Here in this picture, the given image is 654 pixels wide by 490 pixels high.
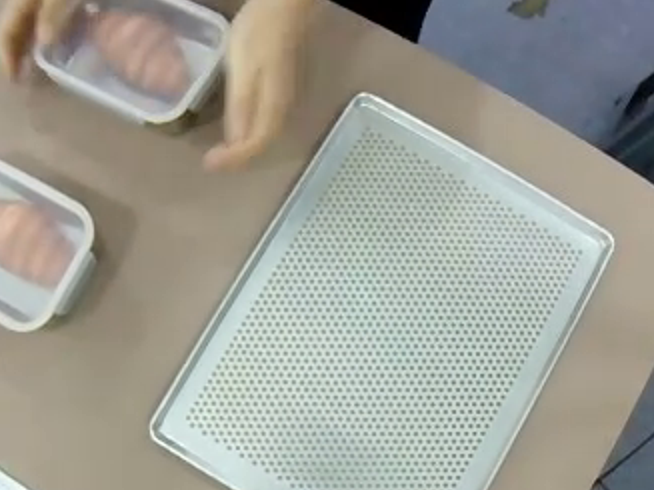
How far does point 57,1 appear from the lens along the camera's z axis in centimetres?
68.2

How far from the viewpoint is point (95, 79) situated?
29.73 inches

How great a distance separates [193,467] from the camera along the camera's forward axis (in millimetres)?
655

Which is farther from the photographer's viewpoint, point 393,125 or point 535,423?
point 393,125

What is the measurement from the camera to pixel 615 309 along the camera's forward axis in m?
0.692

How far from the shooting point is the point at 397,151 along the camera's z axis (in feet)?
2.405

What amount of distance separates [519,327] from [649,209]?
0.200 meters

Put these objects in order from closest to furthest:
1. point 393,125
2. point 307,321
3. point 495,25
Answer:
1. point 307,321
2. point 393,125
3. point 495,25

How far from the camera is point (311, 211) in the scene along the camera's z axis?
0.716 meters

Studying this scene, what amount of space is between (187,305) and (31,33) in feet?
1.120

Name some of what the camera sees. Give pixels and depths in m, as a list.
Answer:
- tray (387, 335): 0.686 m
- containers (3, 239): 0.668 m

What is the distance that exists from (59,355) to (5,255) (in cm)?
11.4

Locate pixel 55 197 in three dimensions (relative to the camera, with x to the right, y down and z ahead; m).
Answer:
(-0.261, -0.051, 0.664)

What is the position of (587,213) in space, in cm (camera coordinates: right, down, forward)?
(26.8, -3.8, 71.8)

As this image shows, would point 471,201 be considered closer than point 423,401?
No

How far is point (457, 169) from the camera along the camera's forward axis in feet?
2.390

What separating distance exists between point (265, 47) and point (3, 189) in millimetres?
327

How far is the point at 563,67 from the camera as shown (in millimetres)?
1765
